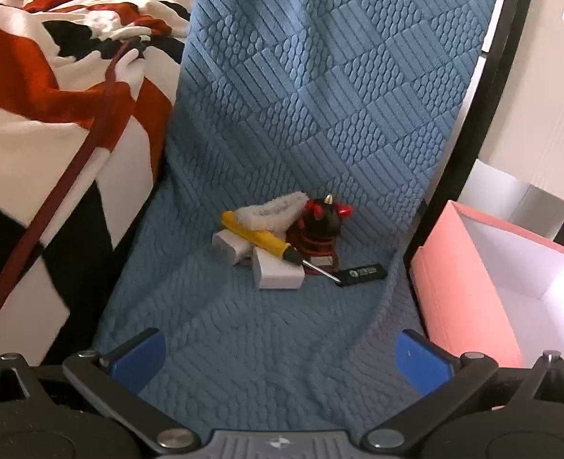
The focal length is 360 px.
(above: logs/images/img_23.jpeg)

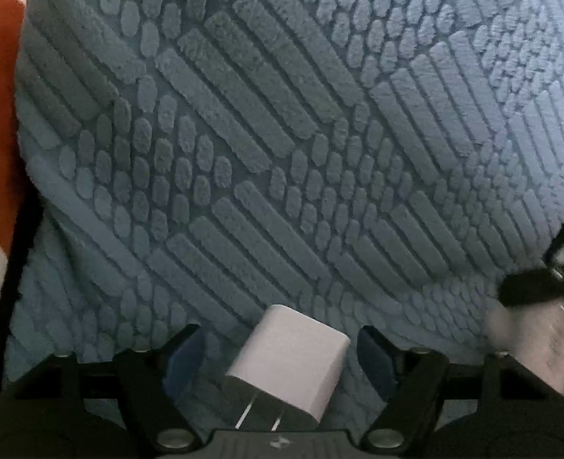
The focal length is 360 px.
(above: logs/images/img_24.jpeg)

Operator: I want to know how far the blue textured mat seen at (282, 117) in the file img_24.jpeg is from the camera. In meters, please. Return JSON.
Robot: {"answer_m": 0.146}
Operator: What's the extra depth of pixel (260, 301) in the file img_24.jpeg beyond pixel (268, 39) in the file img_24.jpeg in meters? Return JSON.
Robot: {"answer_m": 0.046}
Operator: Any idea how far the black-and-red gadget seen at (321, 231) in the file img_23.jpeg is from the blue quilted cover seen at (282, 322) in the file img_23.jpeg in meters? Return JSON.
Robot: {"answer_m": 0.132}
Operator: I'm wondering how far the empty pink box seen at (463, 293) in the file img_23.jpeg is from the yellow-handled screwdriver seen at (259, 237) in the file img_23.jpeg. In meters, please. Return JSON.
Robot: {"answer_m": 0.258}
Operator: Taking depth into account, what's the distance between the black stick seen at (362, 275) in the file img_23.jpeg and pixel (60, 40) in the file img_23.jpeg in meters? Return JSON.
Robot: {"answer_m": 0.522}
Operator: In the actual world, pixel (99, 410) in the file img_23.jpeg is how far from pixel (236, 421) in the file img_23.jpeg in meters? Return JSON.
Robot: {"answer_m": 0.235}
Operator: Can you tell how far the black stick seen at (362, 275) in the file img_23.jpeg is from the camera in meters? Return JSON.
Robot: {"answer_m": 0.467}
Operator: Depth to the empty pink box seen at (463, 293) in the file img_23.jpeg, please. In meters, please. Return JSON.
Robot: {"answer_m": 0.393}
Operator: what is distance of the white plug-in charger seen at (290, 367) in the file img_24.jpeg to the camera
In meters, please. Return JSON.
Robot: {"answer_m": 0.135}
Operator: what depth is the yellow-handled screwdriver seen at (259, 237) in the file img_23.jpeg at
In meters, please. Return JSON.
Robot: {"answer_m": 0.423}
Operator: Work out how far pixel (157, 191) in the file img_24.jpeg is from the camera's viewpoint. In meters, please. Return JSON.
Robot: {"answer_m": 0.143}
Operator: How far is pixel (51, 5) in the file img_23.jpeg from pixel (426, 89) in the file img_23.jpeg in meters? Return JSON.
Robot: {"answer_m": 0.935}
